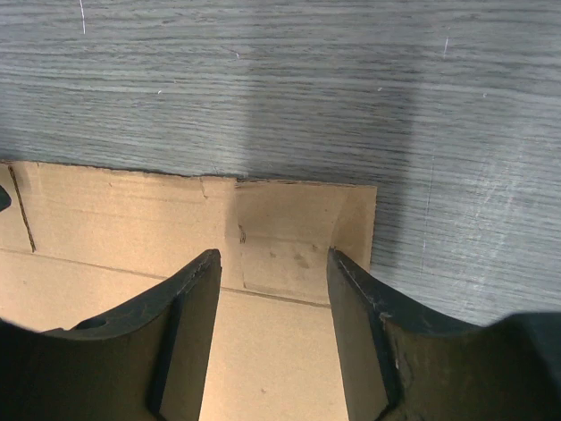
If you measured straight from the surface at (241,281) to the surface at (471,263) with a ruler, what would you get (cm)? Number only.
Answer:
10.2
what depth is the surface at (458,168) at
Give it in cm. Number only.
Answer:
12.7
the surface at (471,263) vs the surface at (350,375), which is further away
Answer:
surface at (471,263)
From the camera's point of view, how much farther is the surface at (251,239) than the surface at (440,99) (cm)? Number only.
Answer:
4.2
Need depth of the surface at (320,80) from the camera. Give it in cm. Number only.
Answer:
13.0
